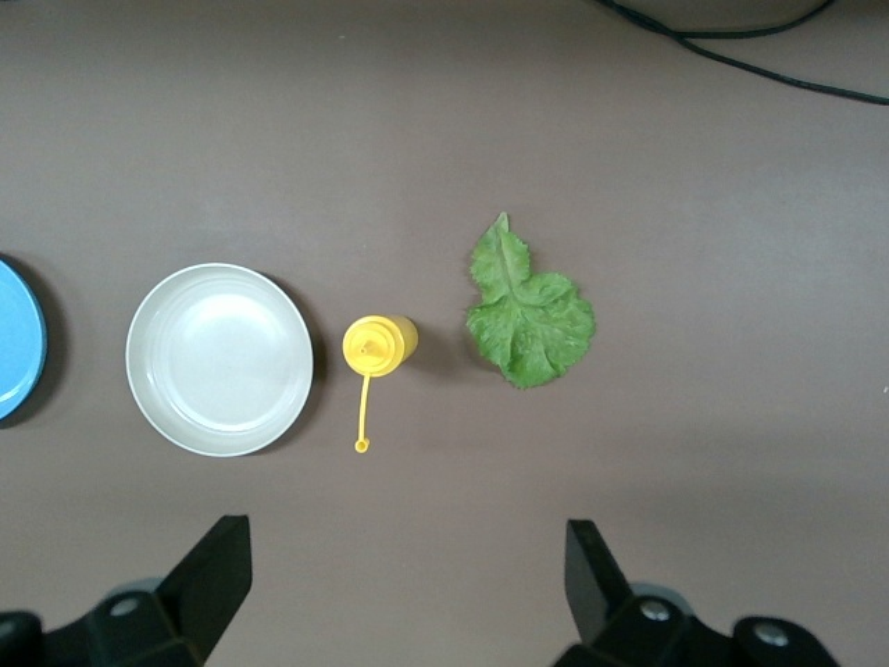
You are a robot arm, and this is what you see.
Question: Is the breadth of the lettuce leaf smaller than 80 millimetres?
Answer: No.

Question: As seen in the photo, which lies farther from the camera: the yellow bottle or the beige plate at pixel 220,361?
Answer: The beige plate.

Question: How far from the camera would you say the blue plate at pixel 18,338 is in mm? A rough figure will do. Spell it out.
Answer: Five hundred seventy-nine millimetres.

